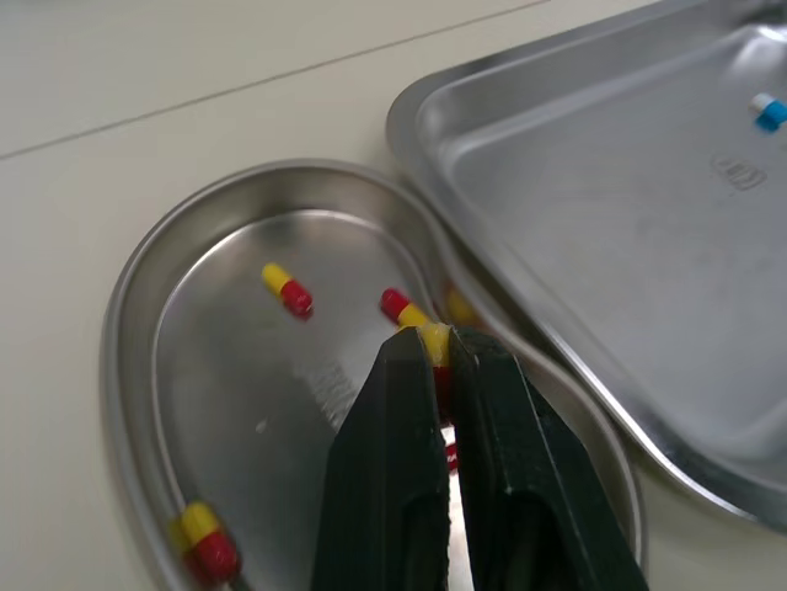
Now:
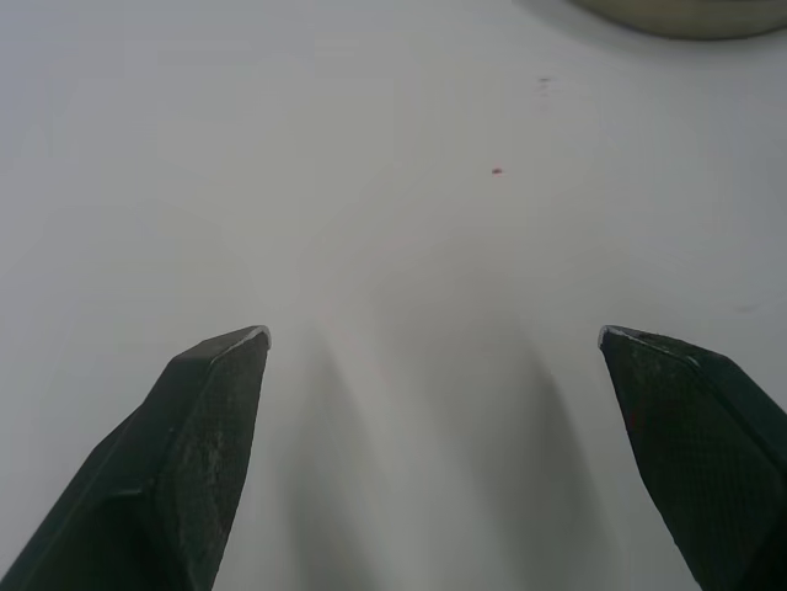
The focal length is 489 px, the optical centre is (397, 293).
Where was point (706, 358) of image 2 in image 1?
on the gripper
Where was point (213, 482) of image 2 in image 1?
on the gripper
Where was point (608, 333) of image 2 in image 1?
on the gripper
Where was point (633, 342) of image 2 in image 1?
on the gripper
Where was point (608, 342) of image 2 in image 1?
on the gripper
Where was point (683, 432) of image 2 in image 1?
on the gripper
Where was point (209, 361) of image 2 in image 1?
on the gripper
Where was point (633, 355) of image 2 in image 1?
on the gripper
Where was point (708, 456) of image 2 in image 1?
on the gripper
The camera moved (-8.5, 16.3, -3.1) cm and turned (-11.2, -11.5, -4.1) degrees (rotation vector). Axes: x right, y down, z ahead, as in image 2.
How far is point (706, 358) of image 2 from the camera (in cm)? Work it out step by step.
Match in image 1: it moves with the camera, so can't triangulate
Estimated depth ≈ 7.3 cm
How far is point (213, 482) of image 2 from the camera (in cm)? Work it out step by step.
Match in image 1: it moves with the camera, so can't triangulate
Estimated depth ≈ 7.0 cm
